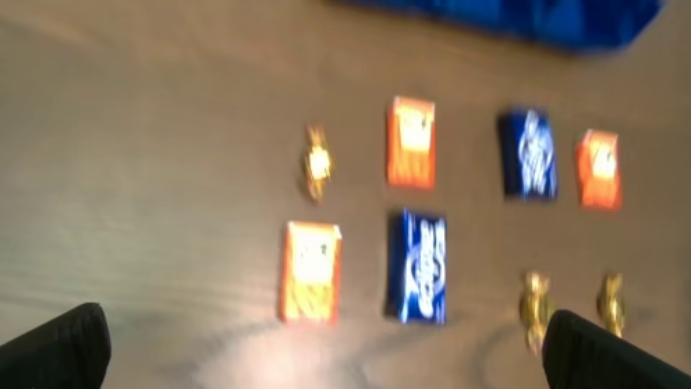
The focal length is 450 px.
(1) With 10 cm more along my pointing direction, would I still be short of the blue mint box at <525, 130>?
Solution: yep
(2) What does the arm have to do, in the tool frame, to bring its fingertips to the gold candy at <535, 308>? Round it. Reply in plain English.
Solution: The hand-frame displacement from the fingertips to the gold candy at <535, 308> is 17 cm to the right, 20 cm down and 22 cm forward.
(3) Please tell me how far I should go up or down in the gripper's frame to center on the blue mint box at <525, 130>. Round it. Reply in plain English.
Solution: The up/down offset of the blue mint box at <525, 130> from the tool axis, in gripper coordinates, is 7 cm down.
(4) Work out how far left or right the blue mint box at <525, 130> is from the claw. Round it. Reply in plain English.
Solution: My estimate is 16 cm to the right.
